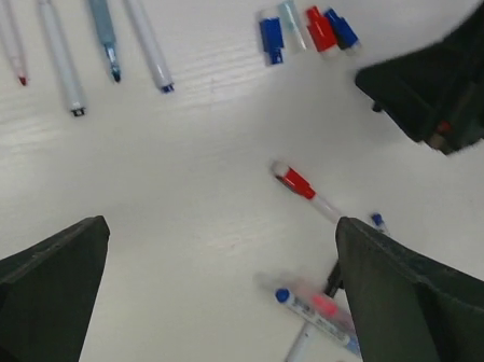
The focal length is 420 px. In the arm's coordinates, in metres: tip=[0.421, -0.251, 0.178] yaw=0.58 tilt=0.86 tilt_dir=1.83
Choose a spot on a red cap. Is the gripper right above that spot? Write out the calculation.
Red cap: pixel (319, 27)
Spot straight below the gripper: (151, 183)
Offset right in the image ≈ 0.127 m
Offset up in the image ≈ 0.117 m
Image right, in the arm's axes = (cos(yaw), sin(yaw)) = (cos(0.58), sin(0.58)) = (0.836, 0.548)
Image up, in the arm's axes = (-sin(yaw), cos(yaw)) = (-0.548, 0.836)
Move = offset right * image right + offset up * image up = 0.127 * (0.836, 0.548) + 0.117 * (-0.548, 0.836) = (0.042, 0.167) m
New position = tip + move = (0.421, -0.251) + (0.042, 0.167) = (0.463, -0.084) m
Distance to move = sqrt(0.042^2 + 0.167^2) = 0.172 m
Lined up (within 0.02 m)? 0.172 >= 0.02, so no
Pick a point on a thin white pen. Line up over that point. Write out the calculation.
Thin white pen: pixel (75, 101)
Spot straight below the gripper: (151, 183)
Offset right in the image ≈ -0.049 m
Offset up in the image ≈ 0.057 m
Image right, in the arm's axes = (cos(yaw), sin(yaw)) = (cos(0.58), sin(0.58)) = (0.836, 0.548)
Image up, in the arm's axes = (-sin(yaw), cos(yaw)) = (-0.548, 0.836)
Move = offset right * image right + offset up * image up = -0.049 * (0.836, 0.548) + 0.057 * (-0.548, 0.836) = (-0.072, 0.021) m
New position = tip + move = (0.421, -0.251) + (-0.072, 0.021) = (0.349, -0.230) m
Distance to move = sqrt((-0.072)^2 + 0.021^2) = 0.075 m
Lined up before the move (within 0.02 m)? 0.075 >= 0.02, so no
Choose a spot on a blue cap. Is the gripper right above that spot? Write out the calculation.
Blue cap: pixel (346, 37)
Spot straight below the gripper: (151, 183)
Offset right in the image ≈ 0.150 m
Offset up in the image ≈ 0.111 m
Image right, in the arm's axes = (cos(yaw), sin(yaw)) = (cos(0.58), sin(0.58)) = (0.836, 0.548)
Image up, in the arm's axes = (-sin(yaw), cos(yaw)) = (-0.548, 0.836)
Move = offset right * image right + offset up * image up = 0.150 * (0.836, 0.548) + 0.111 * (-0.548, 0.836) = (0.065, 0.175) m
New position = tip + move = (0.421, -0.251) + (0.065, 0.175) = (0.486, -0.076) m
Distance to move = sqrt(0.065^2 + 0.175^2) = 0.187 m
Lined up (within 0.02 m)? 0.187 >= 0.02, so no
